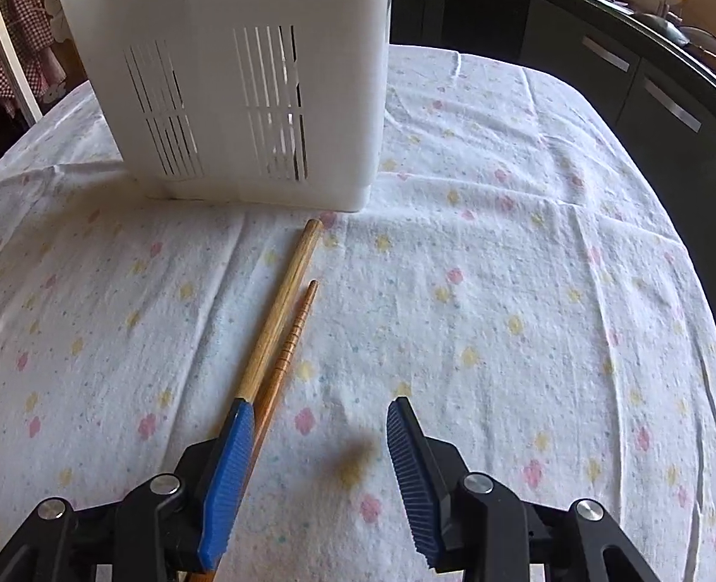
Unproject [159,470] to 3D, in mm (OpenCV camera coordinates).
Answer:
(-70, 64, 116)

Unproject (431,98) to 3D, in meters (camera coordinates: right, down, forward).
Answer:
(0.061, -0.151, 0.277)

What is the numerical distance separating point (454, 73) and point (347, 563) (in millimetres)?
375

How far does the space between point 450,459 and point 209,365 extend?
97 millimetres

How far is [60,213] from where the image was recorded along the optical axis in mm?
195

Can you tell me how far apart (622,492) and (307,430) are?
131 mm

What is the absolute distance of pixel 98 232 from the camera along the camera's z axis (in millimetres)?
184

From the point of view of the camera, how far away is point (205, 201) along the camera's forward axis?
0.637 feet

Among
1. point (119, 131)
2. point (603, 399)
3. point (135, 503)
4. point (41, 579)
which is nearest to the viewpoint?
point (41, 579)

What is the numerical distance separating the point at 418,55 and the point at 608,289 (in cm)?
30.1

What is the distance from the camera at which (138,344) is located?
14.5cm

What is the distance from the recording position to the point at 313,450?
12.5 cm

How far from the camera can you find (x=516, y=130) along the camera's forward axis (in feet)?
0.84

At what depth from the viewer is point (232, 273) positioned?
0.17 m

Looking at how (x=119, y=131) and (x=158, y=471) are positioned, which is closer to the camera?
(x=158, y=471)

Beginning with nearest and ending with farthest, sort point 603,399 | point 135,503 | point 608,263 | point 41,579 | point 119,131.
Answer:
point 41,579
point 135,503
point 603,399
point 119,131
point 608,263

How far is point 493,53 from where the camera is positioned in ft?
3.08

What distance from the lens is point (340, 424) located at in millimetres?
131

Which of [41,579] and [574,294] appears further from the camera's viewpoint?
[574,294]

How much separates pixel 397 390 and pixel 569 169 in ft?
0.66

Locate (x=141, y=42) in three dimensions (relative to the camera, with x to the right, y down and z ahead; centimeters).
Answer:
(-8.4, -10.5, 11.8)

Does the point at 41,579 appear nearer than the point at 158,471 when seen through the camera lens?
Yes

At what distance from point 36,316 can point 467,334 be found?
0.685ft
